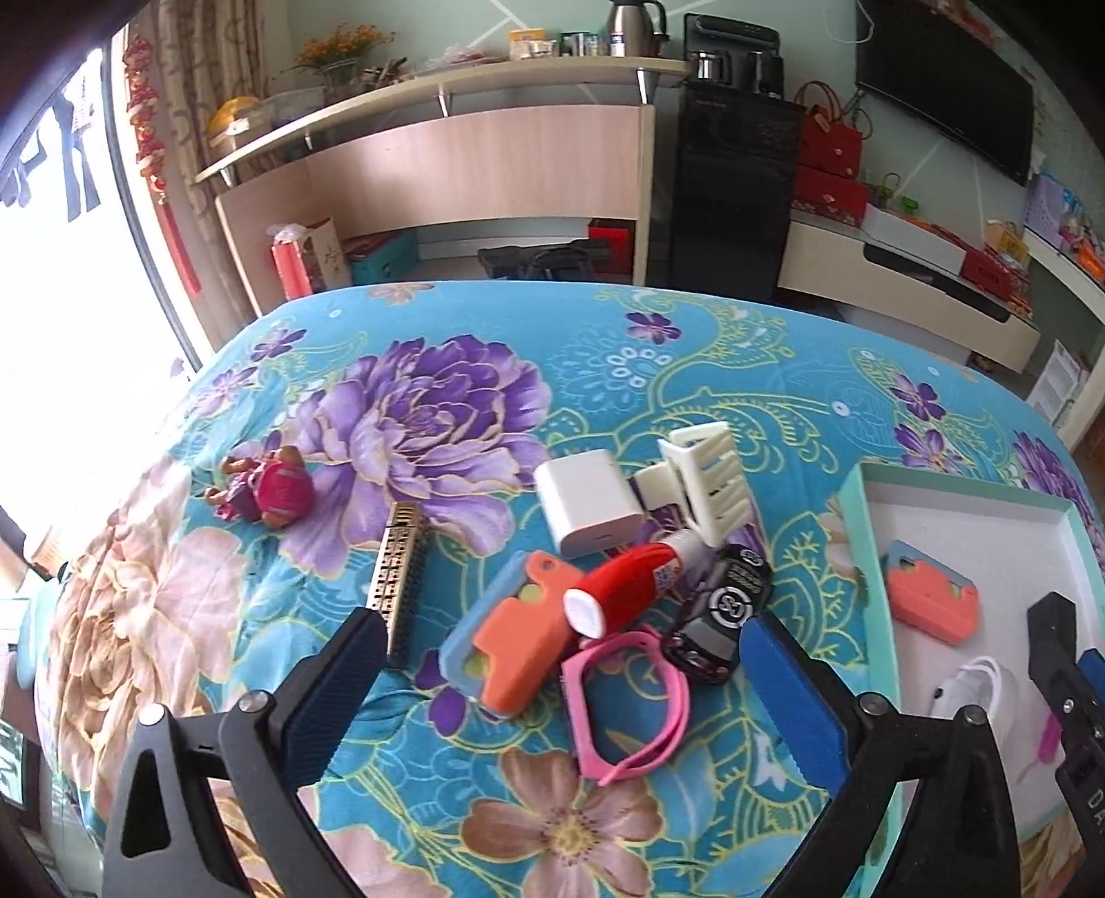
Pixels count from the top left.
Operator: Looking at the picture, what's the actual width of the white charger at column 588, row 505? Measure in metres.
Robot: The width across the white charger at column 588, row 505 works out to 0.044 m.
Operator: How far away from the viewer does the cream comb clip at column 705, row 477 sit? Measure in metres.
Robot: From the viewpoint of this photo, the cream comb clip at column 705, row 477 is 0.178 m away.
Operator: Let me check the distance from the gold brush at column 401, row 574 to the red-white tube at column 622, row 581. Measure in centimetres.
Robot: The vector from the gold brush at column 401, row 574 to the red-white tube at column 622, row 581 has a length of 9.6 cm.
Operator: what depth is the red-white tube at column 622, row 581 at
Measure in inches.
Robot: In camera coordinates, the red-white tube at column 622, row 581 has a depth of 6.3 in.
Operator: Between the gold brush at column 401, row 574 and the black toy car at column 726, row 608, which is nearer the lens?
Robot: Between the black toy car at column 726, row 608 and the gold brush at column 401, row 574, the one closer to the camera is the black toy car.
